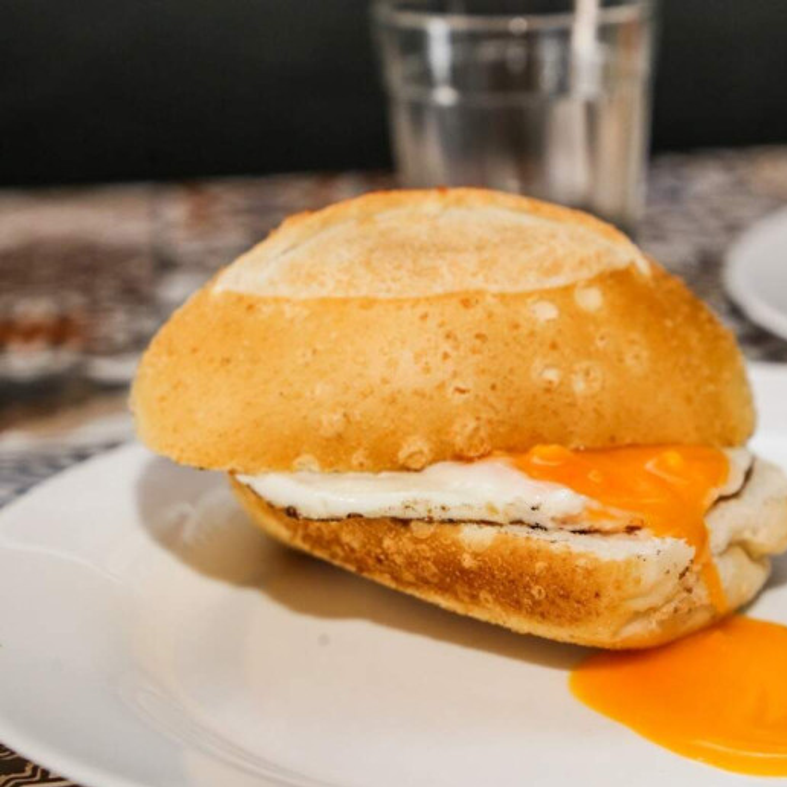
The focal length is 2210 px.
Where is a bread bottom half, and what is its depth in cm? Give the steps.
Position in the image: (560, 566)
Endpoints: (258, 525), (766, 571)
Size in the image = sqrt((766 - 258)^2 + (571 - 525)^2) = 510 px
Physical size ≈ 9.6 cm
Depth = focal length * physical size / size in the image = 2210 * 9.6 / 510 = 41.6 cm
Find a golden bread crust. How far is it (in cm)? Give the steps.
Position in the image: (438, 371)
Endpoints: (136, 385), (740, 362)
Size in the image = sqrt((740 - 136)^2 + (385 - 362)^2) = 604 px
Physical size ≈ 11.6 cm
Depth = focal length * physical size / size in the image = 2210 * 11.6 / 604 = 42.4 cm
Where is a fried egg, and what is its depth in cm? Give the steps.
Position in the image: (511, 488)
Endpoints: (250, 488), (745, 479)
Size in the image = sqrt((745 - 250)^2 + (488 - 479)^2) = 495 px
Physical size ≈ 9.4 cm
Depth = focal length * physical size / size in the image = 2210 * 9.4 / 495 = 42.0 cm
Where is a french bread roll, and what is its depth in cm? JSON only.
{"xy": [470, 395], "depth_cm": 42.0}
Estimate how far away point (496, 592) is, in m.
0.418
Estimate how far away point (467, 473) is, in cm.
42.0
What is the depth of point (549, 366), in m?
0.426
